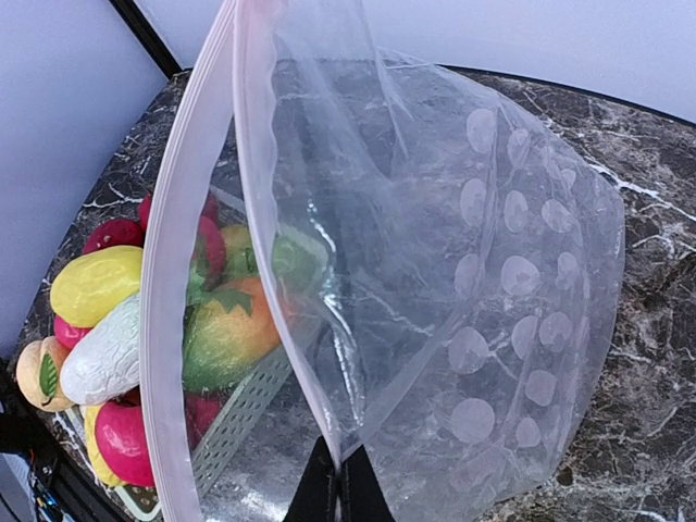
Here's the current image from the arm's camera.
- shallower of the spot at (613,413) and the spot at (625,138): the spot at (613,413)
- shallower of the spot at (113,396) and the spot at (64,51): the spot at (113,396)
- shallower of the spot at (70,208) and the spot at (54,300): the spot at (54,300)
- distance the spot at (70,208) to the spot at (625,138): 92.0cm
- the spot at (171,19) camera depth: 58.6cm
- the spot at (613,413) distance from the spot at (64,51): 95.4cm
